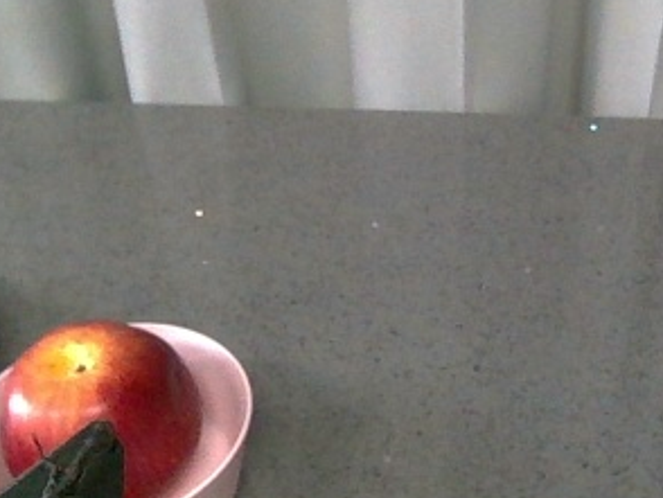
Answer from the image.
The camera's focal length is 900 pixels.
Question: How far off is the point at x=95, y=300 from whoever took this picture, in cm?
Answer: 52.8 centimeters

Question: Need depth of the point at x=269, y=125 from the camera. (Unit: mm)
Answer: 716 millimeters

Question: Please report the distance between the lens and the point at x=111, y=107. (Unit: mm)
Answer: 758 millimeters

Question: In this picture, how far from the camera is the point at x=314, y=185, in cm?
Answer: 62.6 centimeters

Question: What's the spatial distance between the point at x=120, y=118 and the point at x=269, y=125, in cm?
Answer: 12.0 centimeters

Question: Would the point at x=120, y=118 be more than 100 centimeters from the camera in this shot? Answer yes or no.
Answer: no

